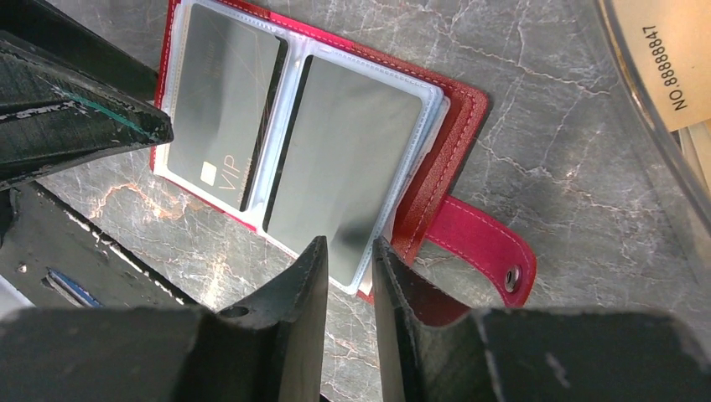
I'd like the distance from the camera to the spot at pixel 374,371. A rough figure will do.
Around 185 millimeters
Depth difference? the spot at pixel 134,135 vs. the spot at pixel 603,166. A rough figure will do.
Around 27 millimeters
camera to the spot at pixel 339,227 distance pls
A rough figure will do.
Around 158 millimeters
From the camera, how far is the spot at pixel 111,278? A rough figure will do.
Around 264 millimeters
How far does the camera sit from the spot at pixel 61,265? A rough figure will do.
Around 286 millimeters
